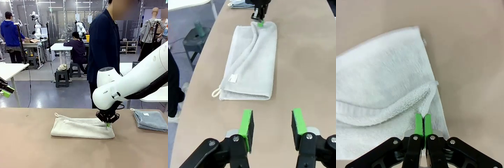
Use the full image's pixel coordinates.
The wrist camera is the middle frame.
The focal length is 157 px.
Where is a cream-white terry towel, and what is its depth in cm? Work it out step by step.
Location: (252, 62)
Opposite edges: (227, 59), (274, 63)
Apparent size = sqrt((274 - 227)^2 + (63 - 59)^2) = 47 px
True size ≈ 17.4 cm
Depth = focal length * true size / apparent size = 157 * 17.4 / 47 = 58.1 cm
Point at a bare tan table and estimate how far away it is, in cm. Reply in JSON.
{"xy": [316, 77], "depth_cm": 51.0}
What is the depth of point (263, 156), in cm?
37.5
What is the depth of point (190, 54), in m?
1.65
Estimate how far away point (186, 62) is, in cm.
172.4
